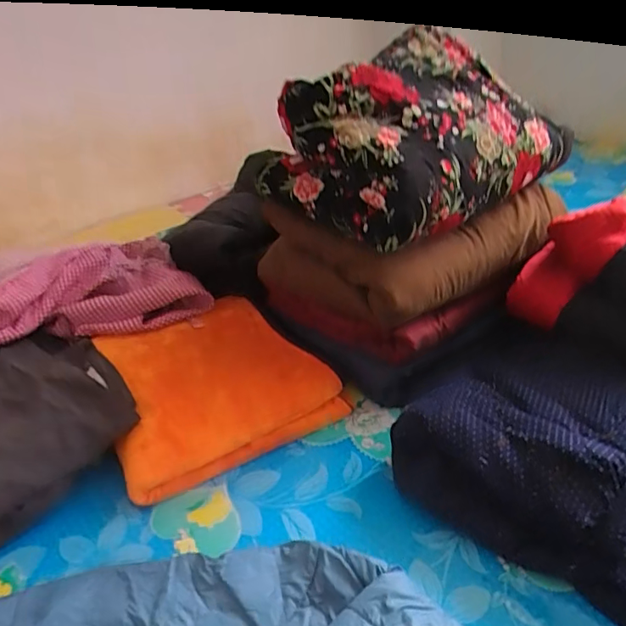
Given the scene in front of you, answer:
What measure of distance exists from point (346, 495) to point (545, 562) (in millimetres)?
217

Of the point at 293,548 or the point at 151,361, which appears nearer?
the point at 293,548

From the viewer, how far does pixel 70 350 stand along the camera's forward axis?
2.519 feet

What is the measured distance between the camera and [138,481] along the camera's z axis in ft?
2.012

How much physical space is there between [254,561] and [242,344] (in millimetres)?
328

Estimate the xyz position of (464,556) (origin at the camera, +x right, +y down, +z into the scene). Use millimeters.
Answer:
(154, 248, 528)

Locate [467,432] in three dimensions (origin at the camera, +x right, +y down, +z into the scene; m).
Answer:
(0.163, 0.125, 0.547)

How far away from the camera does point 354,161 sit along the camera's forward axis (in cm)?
58.9

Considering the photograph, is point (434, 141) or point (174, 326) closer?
point (434, 141)

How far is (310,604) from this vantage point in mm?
488

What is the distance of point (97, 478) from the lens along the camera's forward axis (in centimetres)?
62.1

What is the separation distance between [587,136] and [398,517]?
134.1cm

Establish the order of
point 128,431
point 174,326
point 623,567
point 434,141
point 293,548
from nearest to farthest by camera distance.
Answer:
point 623,567, point 293,548, point 434,141, point 128,431, point 174,326

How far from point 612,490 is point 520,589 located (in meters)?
0.130

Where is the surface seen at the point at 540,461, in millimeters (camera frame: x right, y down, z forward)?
(220, 143, 501)

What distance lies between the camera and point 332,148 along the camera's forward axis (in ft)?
1.926

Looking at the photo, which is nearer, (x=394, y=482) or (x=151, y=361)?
(x=394, y=482)

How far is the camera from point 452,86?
0.654 m

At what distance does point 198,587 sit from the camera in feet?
1.655

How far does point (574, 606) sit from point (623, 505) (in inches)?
4.13

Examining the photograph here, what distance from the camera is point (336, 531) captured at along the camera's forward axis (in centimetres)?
58.0

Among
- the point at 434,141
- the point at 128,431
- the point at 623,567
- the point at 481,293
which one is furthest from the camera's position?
the point at 481,293
